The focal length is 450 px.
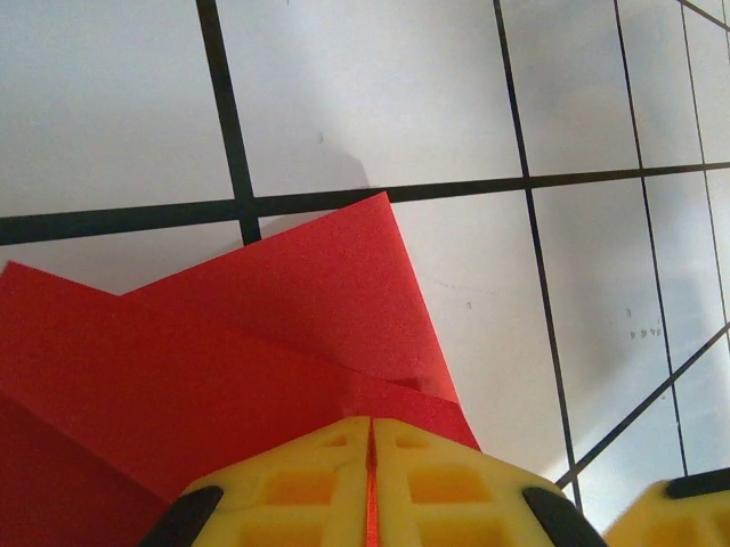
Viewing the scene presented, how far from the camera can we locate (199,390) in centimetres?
7.7

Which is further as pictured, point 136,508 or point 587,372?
point 587,372

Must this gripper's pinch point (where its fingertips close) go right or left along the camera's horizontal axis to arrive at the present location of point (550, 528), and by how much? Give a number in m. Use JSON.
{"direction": "right", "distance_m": 0.022}

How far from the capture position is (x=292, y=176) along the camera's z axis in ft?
0.307

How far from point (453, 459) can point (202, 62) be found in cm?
8.3

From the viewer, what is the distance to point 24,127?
6.6 cm

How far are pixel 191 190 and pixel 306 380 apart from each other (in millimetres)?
42

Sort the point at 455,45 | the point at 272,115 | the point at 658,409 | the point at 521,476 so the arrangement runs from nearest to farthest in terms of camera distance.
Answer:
the point at 521,476 < the point at 272,115 < the point at 455,45 < the point at 658,409

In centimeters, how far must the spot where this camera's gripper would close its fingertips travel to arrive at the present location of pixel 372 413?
0.6

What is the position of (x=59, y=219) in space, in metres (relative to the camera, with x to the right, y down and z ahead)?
(-0.046, -0.009, 0.068)

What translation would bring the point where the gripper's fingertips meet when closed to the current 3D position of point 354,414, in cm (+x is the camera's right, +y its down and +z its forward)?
(-0.3, -0.5, 0.1)

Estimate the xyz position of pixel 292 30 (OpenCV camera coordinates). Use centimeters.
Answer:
(-1.5, -5.3, 9.6)

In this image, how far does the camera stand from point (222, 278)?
0.082 m

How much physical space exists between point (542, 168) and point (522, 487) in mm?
119

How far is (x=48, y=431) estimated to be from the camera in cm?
6.4

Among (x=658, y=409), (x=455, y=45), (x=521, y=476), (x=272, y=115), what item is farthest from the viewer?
(x=658, y=409)

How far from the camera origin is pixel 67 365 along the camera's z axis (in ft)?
0.216

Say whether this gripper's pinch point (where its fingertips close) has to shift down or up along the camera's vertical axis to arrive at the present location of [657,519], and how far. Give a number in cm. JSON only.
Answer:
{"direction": "down", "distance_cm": 2.0}

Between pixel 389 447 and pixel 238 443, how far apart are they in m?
0.027

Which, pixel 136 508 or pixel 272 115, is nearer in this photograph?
pixel 136 508

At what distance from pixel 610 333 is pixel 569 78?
3.98 inches

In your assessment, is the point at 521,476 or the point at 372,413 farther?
the point at 372,413

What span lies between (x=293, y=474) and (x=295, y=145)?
0.209ft

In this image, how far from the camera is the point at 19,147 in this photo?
2.58 inches

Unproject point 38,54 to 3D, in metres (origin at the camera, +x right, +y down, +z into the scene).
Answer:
(-0.049, -0.034, 0.068)

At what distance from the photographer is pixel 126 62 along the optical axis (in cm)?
7.5

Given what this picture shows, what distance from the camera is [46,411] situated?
6.4 centimetres
